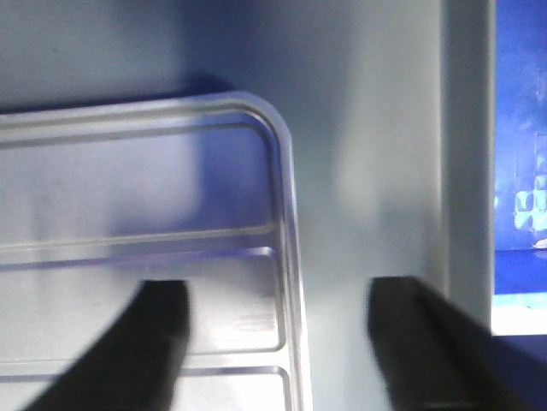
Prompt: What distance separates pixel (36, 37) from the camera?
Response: Approx. 5.4 inches.

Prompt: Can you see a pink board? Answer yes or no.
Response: No.

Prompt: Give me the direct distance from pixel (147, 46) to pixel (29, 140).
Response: Approx. 1.9 inches.

